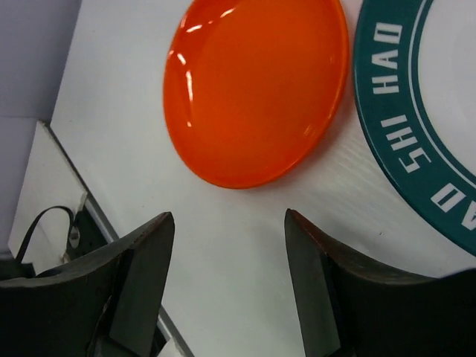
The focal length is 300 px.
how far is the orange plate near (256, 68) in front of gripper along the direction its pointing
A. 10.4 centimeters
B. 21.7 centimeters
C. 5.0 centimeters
A.

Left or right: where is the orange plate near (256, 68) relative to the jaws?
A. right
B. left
A.

